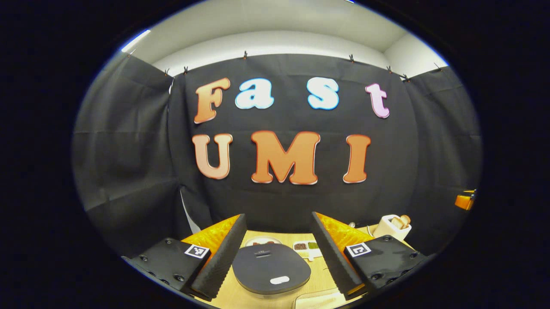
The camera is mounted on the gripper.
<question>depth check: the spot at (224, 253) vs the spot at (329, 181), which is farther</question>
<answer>the spot at (329, 181)</answer>
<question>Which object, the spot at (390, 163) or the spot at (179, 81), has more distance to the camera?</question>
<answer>the spot at (179, 81)</answer>
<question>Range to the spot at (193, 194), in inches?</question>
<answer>37.5in</answer>
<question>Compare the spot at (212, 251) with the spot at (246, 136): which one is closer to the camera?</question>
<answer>the spot at (212, 251)</answer>
